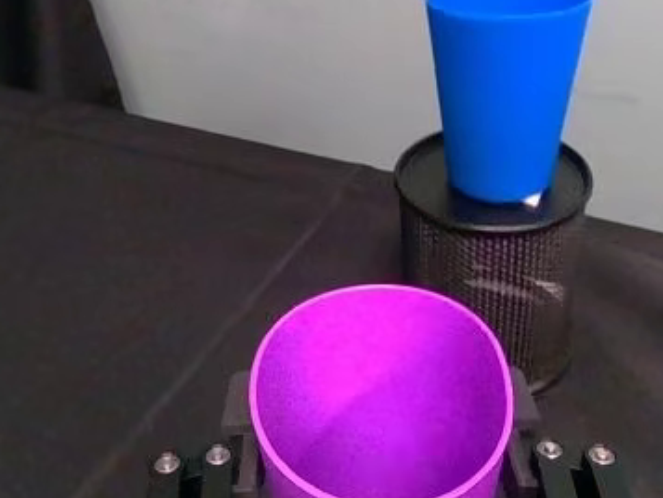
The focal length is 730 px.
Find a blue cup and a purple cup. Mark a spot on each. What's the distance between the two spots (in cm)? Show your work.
Blue cup: at (507, 28), depth ≈ 25.9 cm
Purple cup: at (381, 381), depth ≈ 16.7 cm
Offset in the image plane ≈ 11.0 cm
Depth offset = 25.9 - 16.7 = 9.2 cm
Total distance = sqrt(offset in the image plane^2 + depth offset^2) = sqrt(11.0^2 + 9.2^2) = 14.3 cm
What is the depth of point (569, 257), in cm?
31.2
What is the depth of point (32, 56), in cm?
95.7
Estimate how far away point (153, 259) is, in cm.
44.5
